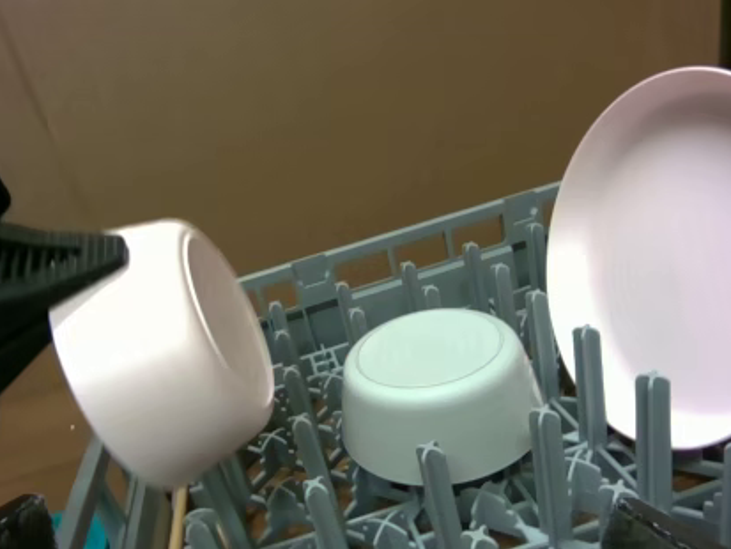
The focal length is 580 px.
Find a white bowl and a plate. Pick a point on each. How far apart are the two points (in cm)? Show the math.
White bowl: pixel (156, 333), depth ≈ 19.0 cm
Plate: pixel (698, 247), depth ≈ 28.9 cm
Difference across the image ≈ 24.8 cm
Depth difference = 28.9 - 19.0 = 9.9 cm
Total distance = sqrt(difference across the image^2 + depth difference^2) = sqrt(24.8^2 + 9.9^2) = 26.7 cm
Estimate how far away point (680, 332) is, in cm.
29.9
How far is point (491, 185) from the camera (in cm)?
59.1
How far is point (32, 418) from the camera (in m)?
0.579
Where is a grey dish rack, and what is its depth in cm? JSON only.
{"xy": [540, 505], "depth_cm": 27.7}
